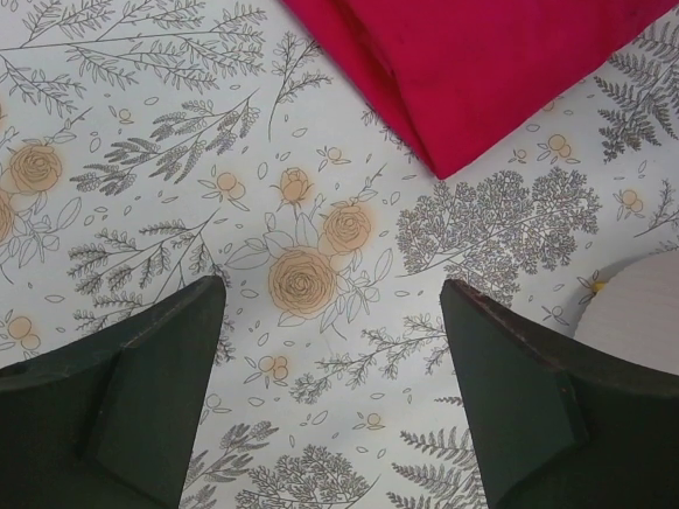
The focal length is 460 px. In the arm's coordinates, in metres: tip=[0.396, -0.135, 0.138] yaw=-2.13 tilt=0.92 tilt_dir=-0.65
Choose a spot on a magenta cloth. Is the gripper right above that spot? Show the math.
Magenta cloth: at (457, 41)
Spot straight below the gripper: (309, 270)
Offset right in the picture ≈ 0.079 m
Offset up in the picture ≈ 0.128 m
Picture right, in the arm's axes = (cos(yaw), sin(yaw)) = (cos(-2.13), sin(-2.13)) = (-0.531, -0.848)
Picture up, in the arm's axes = (-sin(yaw), cos(yaw)) = (0.848, -0.531)
Move = offset right * picture right + offset up * picture up = 0.079 * (-0.531, -0.848) + 0.128 * (0.848, -0.531) = (0.067, -0.135) m
Goal = tip + move = (0.396, -0.135) + (0.067, -0.135) = (0.463, -0.270) m
Length of the move = sqrt(0.067^2 + (-0.135)^2) = 0.151 m
Lined up (within 0.02 m)? 0.151 >= 0.02, so no
